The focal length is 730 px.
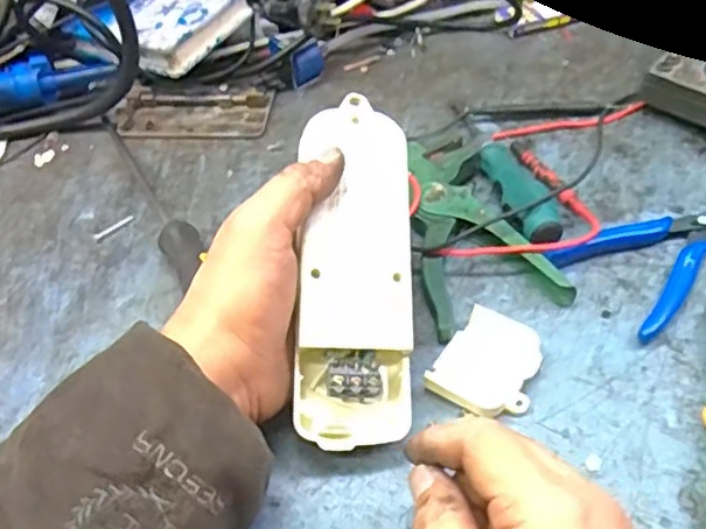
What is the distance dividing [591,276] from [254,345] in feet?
0.752

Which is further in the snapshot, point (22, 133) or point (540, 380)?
point (22, 133)

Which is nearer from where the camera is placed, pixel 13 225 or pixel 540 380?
pixel 540 380

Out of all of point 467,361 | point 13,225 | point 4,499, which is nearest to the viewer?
point 4,499

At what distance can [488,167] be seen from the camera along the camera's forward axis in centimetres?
50.7

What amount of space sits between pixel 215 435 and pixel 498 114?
377mm

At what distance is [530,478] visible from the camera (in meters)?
0.271

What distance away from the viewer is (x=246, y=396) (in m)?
0.342

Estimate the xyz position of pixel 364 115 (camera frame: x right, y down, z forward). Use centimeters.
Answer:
(0.6, -8.2, 40.2)

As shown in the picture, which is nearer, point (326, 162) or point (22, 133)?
point (326, 162)

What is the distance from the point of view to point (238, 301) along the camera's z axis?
0.332 metres

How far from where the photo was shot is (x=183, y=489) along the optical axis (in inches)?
11.80

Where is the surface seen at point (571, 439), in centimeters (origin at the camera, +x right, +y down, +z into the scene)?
(11.3, 9.1, 37.9)

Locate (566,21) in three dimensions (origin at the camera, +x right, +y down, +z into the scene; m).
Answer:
(0.196, -0.224, 0.669)

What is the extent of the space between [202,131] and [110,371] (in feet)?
1.057

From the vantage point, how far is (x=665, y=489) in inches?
14.01

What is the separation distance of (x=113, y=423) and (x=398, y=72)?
1.421 ft

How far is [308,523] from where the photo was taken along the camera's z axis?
1.170 ft

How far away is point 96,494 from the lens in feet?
0.948

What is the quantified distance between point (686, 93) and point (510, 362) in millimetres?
267

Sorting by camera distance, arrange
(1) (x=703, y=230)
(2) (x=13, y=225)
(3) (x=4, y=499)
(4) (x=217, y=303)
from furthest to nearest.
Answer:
(2) (x=13, y=225), (1) (x=703, y=230), (4) (x=217, y=303), (3) (x=4, y=499)

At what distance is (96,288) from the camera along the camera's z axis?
481mm

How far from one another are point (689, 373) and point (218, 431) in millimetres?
260
